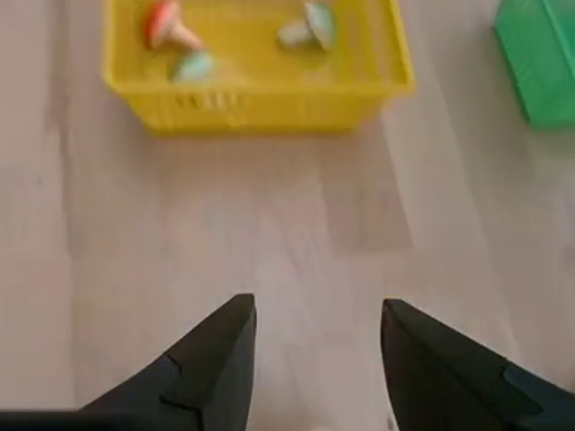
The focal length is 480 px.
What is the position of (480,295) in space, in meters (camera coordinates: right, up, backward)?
(0.110, -0.046, -0.272)

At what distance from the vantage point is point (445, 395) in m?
0.075

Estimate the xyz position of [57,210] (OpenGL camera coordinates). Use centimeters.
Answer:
(-12.3, 0.3, -25.3)

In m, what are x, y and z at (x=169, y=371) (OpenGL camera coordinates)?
(-0.017, -0.023, -0.068)

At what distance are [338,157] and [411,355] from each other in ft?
0.694

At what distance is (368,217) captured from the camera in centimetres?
27.9

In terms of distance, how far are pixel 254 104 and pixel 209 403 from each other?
0.202 meters

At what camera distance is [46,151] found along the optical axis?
26.3cm

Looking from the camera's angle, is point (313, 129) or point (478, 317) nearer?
point (478, 317)

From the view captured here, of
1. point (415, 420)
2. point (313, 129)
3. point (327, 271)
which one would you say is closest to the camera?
point (415, 420)

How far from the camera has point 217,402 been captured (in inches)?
2.53

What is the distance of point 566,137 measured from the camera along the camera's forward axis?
321 mm

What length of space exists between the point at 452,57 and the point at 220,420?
32.0 centimetres

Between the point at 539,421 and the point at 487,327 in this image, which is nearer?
the point at 539,421

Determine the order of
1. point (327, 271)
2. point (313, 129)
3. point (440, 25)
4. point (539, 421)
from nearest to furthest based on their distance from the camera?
point (539, 421) < point (327, 271) < point (313, 129) < point (440, 25)

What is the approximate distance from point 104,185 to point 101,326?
0.077 m

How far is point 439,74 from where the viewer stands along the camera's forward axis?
0.323m

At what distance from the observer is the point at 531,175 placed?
306 millimetres

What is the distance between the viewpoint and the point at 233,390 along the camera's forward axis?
0.075 m

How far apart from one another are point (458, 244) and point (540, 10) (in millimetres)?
145

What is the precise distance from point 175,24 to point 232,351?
0.818ft

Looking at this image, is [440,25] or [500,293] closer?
[500,293]

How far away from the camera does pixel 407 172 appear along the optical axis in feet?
0.962
